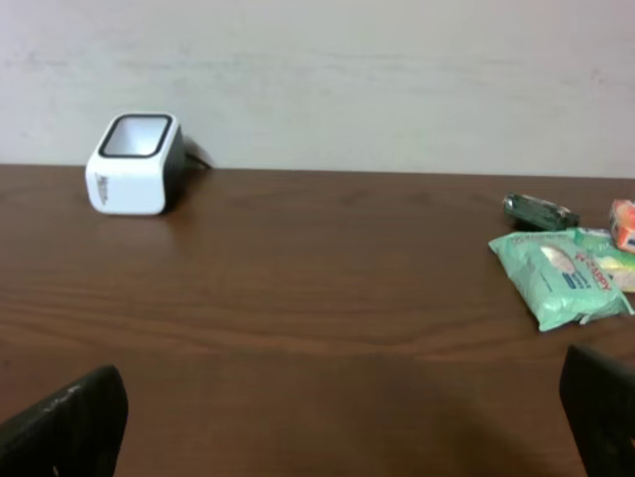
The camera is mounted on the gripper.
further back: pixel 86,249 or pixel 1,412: pixel 86,249
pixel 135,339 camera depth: 34 cm
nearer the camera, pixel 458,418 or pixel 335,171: pixel 458,418
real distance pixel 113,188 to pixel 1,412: 27 cm
